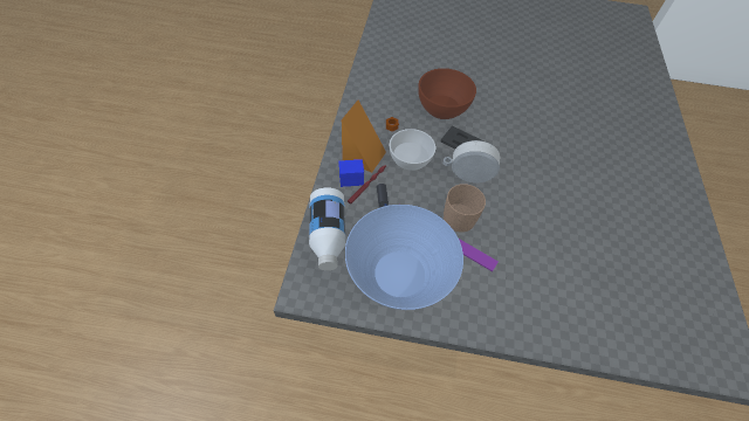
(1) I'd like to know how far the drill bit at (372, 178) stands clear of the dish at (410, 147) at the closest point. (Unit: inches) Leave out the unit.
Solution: 0.7
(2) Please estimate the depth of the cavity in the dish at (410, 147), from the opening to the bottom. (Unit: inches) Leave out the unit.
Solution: 1.1
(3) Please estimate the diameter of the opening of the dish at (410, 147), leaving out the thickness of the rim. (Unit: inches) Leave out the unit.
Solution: 3.3
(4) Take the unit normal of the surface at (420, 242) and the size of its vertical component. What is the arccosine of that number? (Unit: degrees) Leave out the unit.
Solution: 51
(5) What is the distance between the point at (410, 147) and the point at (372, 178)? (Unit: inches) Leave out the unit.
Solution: 4.3
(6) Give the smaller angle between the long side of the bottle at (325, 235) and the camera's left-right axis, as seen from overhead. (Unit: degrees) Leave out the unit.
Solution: 86
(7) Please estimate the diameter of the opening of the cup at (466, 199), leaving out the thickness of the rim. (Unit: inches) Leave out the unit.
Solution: 2.4
